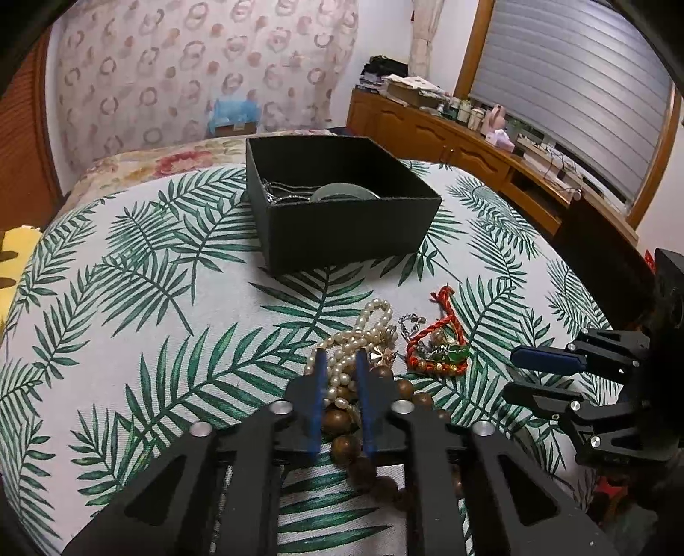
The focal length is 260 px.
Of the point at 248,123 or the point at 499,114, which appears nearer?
the point at 499,114

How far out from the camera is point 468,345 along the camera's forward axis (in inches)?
6.52

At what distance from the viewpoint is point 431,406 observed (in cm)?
12.7

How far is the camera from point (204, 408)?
0.362ft

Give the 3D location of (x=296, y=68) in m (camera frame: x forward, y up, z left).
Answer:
(1.410, 1.652, 0.338)

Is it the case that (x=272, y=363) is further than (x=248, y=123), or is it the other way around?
(x=248, y=123)

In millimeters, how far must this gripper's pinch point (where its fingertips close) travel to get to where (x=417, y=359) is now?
48

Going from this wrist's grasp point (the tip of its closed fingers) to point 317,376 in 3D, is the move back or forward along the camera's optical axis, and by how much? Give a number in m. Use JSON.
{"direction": "back", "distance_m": 0.032}

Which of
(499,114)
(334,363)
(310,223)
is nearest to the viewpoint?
(334,363)

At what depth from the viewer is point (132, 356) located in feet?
0.38

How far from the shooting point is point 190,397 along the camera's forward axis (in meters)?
0.11

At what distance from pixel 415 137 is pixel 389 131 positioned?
0.845 feet

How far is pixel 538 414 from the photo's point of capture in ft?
0.35

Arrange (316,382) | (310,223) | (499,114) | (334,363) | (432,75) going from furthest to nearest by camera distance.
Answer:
(432,75)
(499,114)
(310,223)
(334,363)
(316,382)

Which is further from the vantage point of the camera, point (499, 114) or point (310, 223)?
point (499, 114)

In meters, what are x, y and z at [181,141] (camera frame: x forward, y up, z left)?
(1.426, 1.095, 1.174)

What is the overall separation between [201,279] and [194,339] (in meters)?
0.05

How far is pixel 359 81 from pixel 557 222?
1886mm

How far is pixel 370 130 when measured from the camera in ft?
5.75

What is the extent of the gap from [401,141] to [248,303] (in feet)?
5.82

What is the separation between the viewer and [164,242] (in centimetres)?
17.7

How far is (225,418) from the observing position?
11.0 centimetres

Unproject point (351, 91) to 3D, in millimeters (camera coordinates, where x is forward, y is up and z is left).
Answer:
(1762, 1691, -81)

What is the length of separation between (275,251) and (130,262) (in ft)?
0.41

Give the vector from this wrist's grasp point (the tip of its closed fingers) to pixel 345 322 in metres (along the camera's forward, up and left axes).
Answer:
(0.031, 0.016, -0.002)

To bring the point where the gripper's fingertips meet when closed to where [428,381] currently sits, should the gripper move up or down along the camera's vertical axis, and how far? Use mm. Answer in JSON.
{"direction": "down", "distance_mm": 19}

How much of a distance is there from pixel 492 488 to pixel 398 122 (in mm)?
1915
